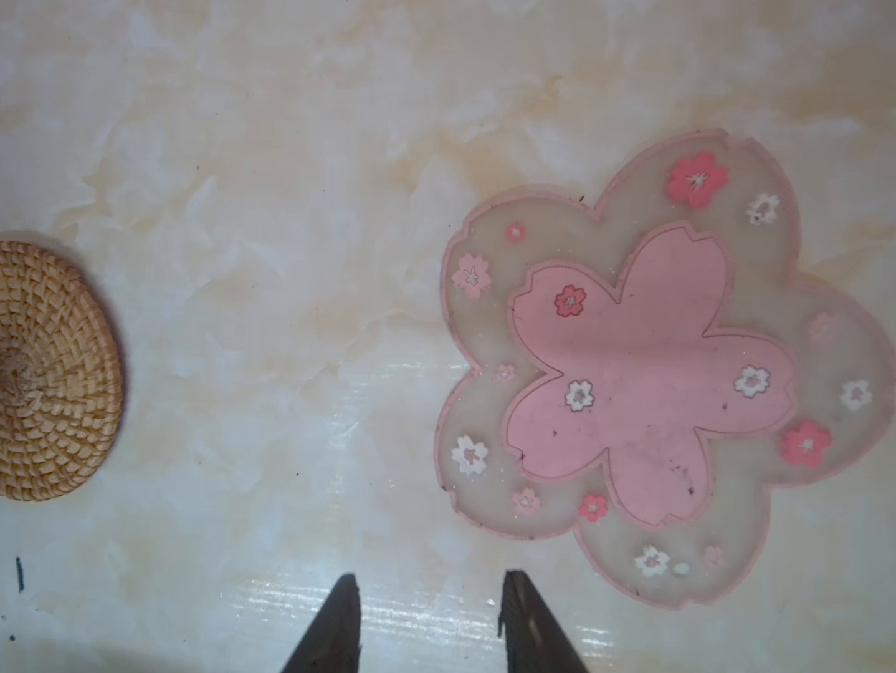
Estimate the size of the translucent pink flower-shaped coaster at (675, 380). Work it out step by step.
Real size ≈ 14.9 cm
Opposite edges: (525, 190), (755, 559)
Size in pixels = √((755 - 525)² + (559 - 190)²) = 435 px
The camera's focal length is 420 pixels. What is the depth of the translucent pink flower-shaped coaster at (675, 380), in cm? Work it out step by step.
Distance from the camera = focal length · real size / size in pixels = 420 · 14.9 / 435 = 14.4 cm
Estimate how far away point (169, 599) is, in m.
0.188
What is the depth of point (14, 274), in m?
0.181
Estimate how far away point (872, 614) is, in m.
0.146
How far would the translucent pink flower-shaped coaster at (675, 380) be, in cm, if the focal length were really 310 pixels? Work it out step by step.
Distance from the camera = focal length · real size / size in pixels = 310 · 14.9 / 435 = 10.6 cm
